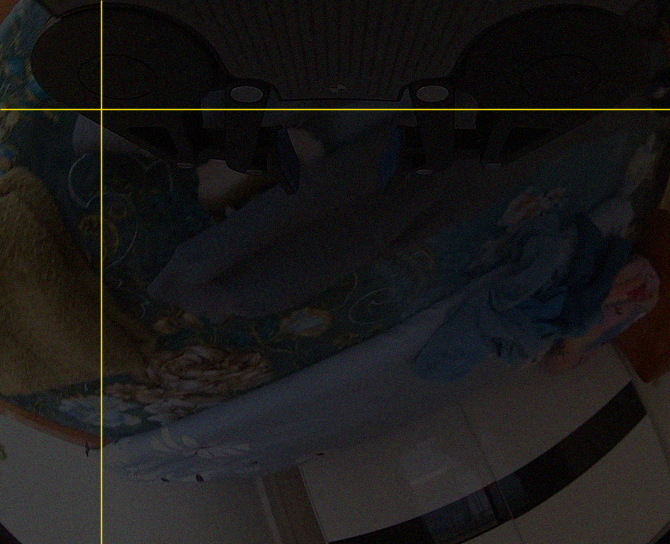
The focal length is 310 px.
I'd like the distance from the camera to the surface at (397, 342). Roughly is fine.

Around 50 cm.

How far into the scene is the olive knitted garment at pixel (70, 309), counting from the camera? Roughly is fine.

The olive knitted garment at pixel (70, 309) sits about 16 cm away.

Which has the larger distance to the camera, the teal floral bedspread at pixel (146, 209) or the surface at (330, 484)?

Farther: the surface at (330, 484)

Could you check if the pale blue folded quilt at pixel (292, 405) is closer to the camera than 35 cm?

Nope.

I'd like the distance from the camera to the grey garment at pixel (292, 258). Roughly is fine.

Roughly 29 cm from the viewpoint.

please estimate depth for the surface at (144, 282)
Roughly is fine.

It's about 26 cm away.

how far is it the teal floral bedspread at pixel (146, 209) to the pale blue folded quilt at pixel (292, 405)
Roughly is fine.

Approximately 43 cm.

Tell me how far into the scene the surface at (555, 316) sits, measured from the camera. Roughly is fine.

About 49 cm.

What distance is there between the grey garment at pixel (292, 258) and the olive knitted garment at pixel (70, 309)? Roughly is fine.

About 20 cm apart.

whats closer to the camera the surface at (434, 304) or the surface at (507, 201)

Pretty sure it's the surface at (507, 201).

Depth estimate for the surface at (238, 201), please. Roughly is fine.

It's roughly 25 cm from the lens.

